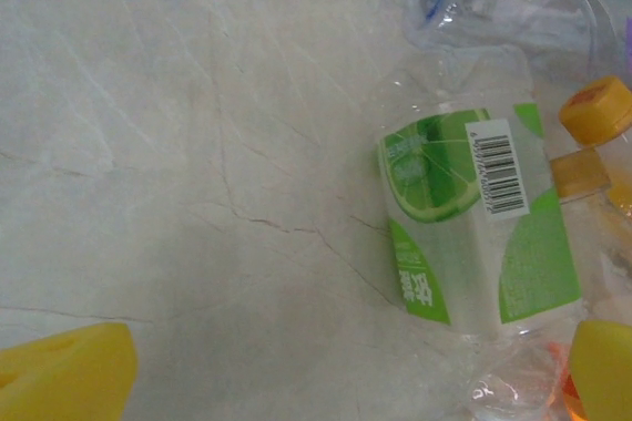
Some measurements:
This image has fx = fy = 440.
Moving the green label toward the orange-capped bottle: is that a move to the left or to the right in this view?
right
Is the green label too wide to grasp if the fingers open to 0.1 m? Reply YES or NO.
NO
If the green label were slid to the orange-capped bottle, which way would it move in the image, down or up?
up
